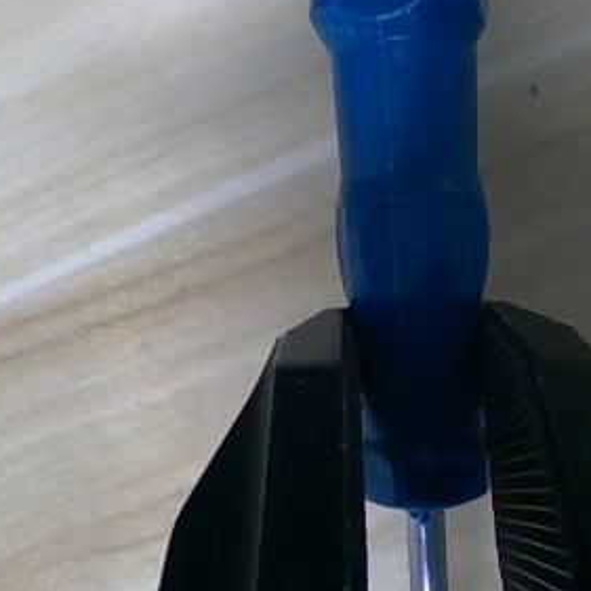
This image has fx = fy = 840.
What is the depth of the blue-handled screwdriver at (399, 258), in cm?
9.6
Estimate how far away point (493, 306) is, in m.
0.095
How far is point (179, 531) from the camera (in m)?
0.066
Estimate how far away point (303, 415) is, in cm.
7.2
